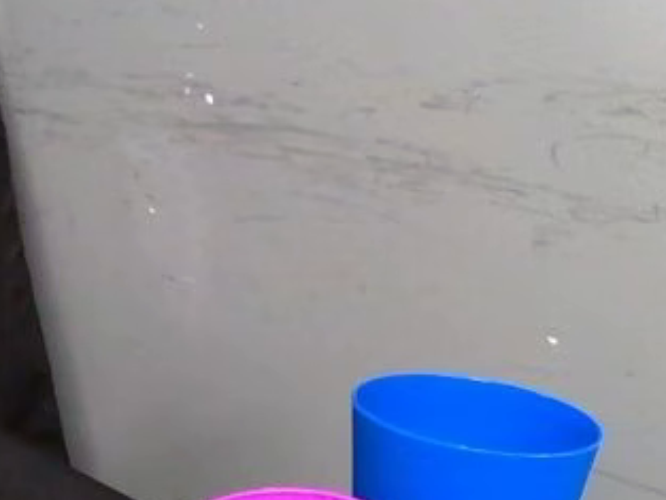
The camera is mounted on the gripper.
- If you stretched a string from pixel (307, 224) straight to pixel (71, 362), how long would it be? Tell me briefly.
- approx 16.9 inches
- Need depth of pixel (192, 111) from the camera. Tell me briefly.
- Its depth is about 29.4 inches.
- Any idea how far pixel (167, 135) is from pixel (573, 364)? Tell me briefly.
- roughly 16.1 inches
- I'd like the distance from the camera to pixel (167, 135). Tell me briefly.
- 30.4 inches.
- what is distance of pixel (71, 422) to the camera
Tell me briefly.
- Depth: 39.7 inches.
- Depth estimate for pixel (573, 364), please. Tell me briefly.
- Pixel (573, 364) sits about 23.4 inches away.
